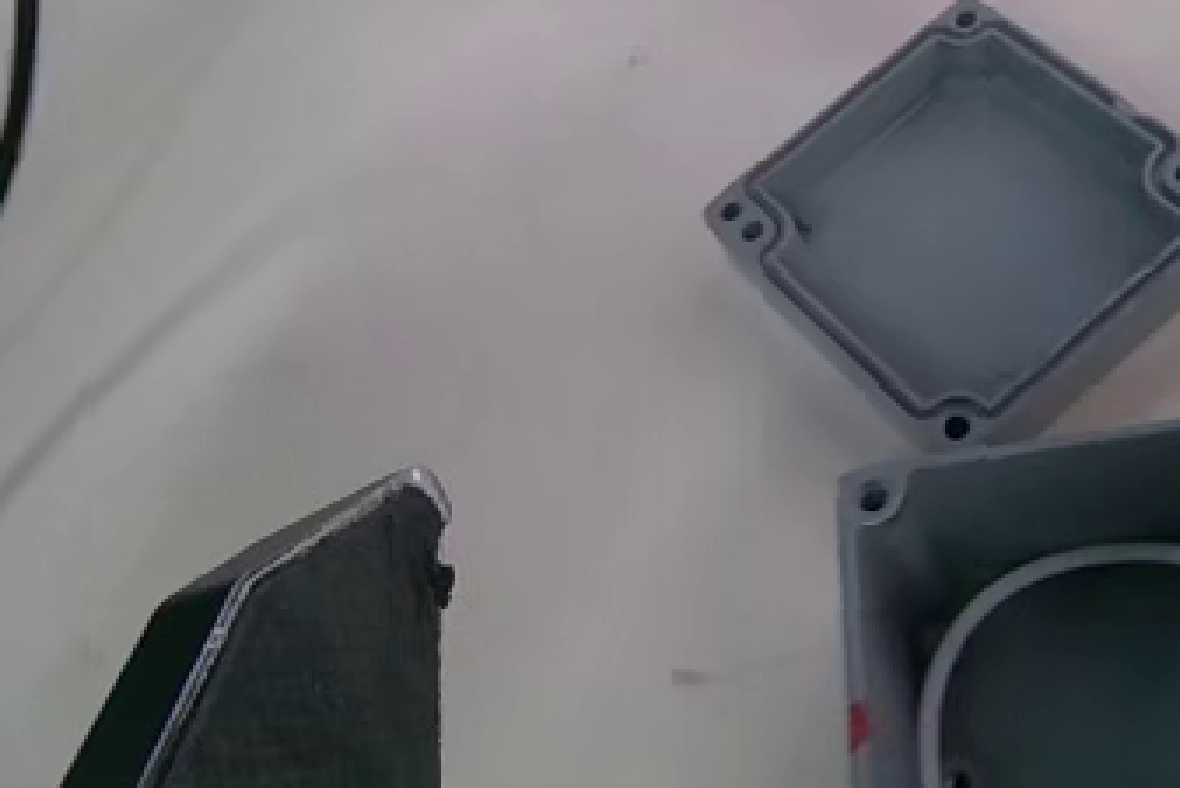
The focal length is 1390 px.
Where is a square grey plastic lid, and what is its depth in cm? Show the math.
Location: (978, 225)
Opposite edges: (830, 355), (1121, 102)
Span in the image = sqrt((1121 - 830)**2 + (355 - 102)**2) = 386 px
True span ~ 7.1 cm
Distance from the camera = focal length * true span / span in the image = 1390 * 7.1 / 386 = 25.6 cm
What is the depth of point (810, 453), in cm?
24.1
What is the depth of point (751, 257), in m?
0.249
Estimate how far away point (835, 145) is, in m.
0.258
